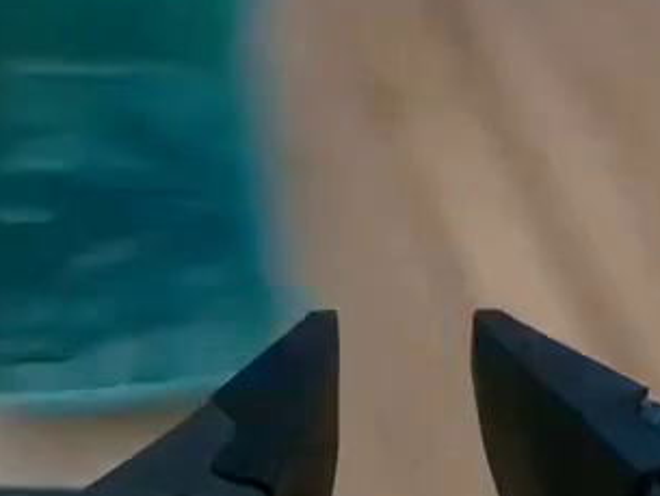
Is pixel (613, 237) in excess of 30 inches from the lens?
No
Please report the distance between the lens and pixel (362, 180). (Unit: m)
0.275
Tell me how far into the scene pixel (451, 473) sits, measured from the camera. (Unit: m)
0.231
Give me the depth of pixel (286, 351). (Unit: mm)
88
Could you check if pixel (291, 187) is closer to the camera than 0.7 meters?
Yes
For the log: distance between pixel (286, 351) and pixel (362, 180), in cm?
19.1
